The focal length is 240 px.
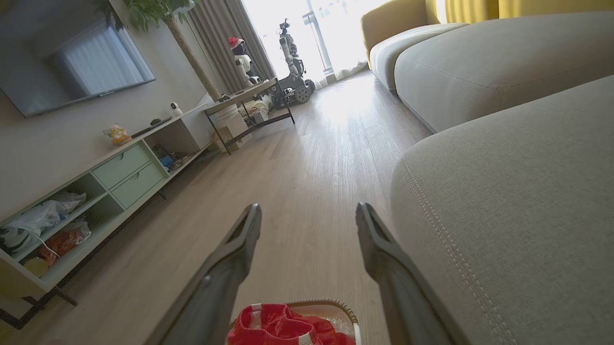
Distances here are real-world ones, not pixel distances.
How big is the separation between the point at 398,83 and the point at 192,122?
179.9 centimetres

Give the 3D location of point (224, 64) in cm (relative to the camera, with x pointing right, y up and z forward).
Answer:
(-124.2, 165.4, 365.8)

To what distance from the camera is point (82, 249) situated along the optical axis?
127.5 cm

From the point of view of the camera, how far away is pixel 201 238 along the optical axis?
1.212m

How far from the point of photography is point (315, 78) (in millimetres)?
3741

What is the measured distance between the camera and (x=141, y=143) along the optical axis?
5.593 ft

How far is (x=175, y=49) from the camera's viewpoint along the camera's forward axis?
2.971m

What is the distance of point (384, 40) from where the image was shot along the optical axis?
2500mm

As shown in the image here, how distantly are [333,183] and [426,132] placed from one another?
21.46 inches

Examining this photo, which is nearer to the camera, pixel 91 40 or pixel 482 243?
pixel 482 243

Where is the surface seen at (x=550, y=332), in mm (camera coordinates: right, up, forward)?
(183, -120, 169)

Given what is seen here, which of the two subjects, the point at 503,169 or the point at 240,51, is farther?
the point at 240,51

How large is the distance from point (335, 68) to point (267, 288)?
11.758 feet

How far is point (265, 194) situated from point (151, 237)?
782 millimetres

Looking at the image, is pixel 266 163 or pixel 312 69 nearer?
pixel 266 163

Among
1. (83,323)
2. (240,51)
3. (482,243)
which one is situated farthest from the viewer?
(240,51)

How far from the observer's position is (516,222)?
0.237m

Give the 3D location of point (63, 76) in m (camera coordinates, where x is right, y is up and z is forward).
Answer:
(-1.754, 0.694, 1.667)

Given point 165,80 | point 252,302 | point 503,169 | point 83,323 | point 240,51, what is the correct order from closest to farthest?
1. point 503,169
2. point 252,302
3. point 83,323
4. point 165,80
5. point 240,51

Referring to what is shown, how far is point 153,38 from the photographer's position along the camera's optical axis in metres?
2.697

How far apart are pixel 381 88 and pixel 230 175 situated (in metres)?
1.585

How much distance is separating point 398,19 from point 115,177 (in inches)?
111.02

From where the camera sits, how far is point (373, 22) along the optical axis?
2.505m
